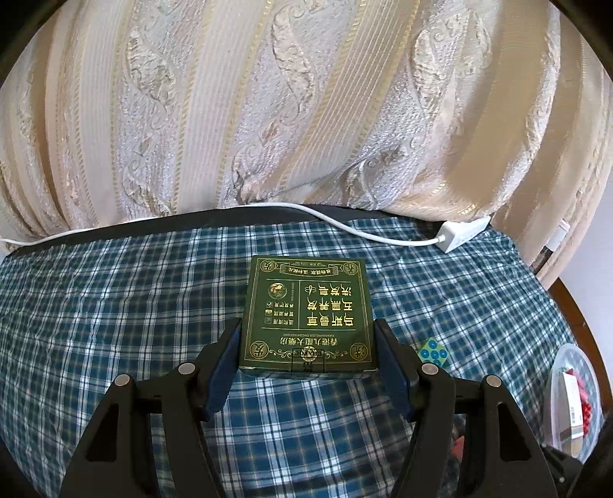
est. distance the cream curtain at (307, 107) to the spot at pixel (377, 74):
9.8 cm
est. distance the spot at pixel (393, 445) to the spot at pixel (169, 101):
42.2 cm
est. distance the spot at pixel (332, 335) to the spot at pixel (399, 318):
16.0 cm
